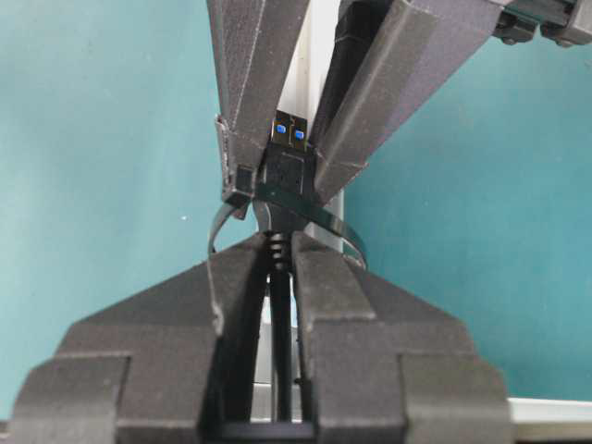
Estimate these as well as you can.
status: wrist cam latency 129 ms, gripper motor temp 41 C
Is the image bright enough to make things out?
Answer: Yes, bright and evenly lit
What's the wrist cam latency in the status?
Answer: The wrist cam latency is 129 ms.
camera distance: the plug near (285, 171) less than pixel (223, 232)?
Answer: Yes
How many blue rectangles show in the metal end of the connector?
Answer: There are two blue rectangles.
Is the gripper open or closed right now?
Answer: Closed on the connector
